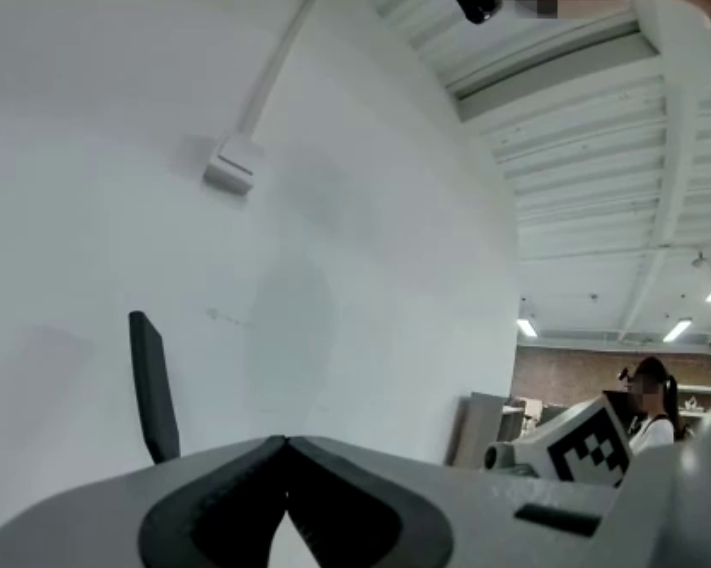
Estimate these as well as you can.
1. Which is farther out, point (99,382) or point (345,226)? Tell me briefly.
The farther one is point (345,226).
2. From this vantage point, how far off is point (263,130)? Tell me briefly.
48.3 cm.
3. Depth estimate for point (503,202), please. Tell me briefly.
I'd estimate 189.1 cm.
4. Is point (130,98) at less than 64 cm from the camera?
Yep.
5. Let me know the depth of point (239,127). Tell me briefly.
The depth is 44.4 cm.
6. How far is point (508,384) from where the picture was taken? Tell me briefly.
Looks like 169.4 cm.
